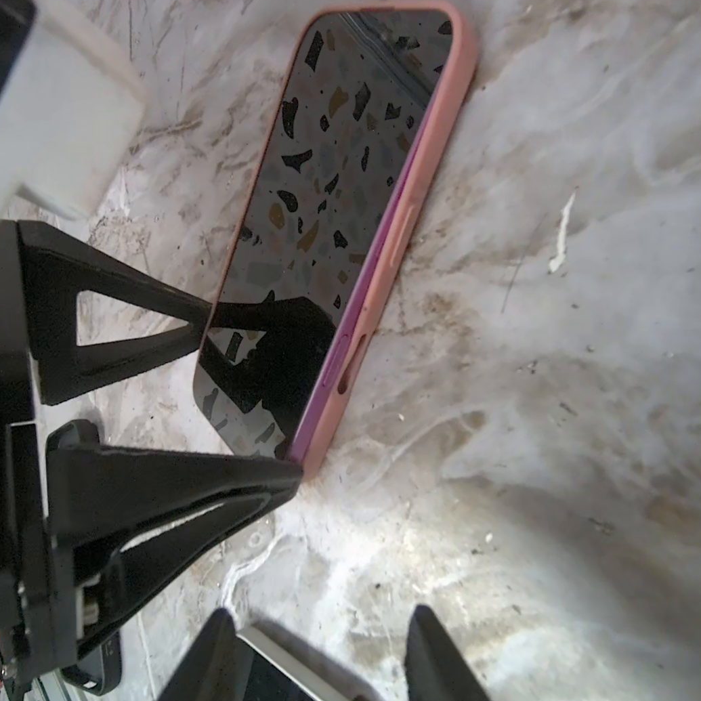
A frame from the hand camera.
How far ahead along the tool axis is the phone at (382, 65) from the TCP (cm)? Format: JSON -> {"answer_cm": 10.6}
Is the phone at (382, 65) leftward or rightward of the gripper? Format: JSON -> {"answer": "right"}
Hand frame: the phone at (382, 65)'s up/down offset from the tool axis (cm)? Format: JSON Use signs: + is down. -> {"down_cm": -10.3}
Distance from the jaw tips to the pink case at (319, 423) along the approach axis (cm)? Format: JSON -> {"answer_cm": 7.0}
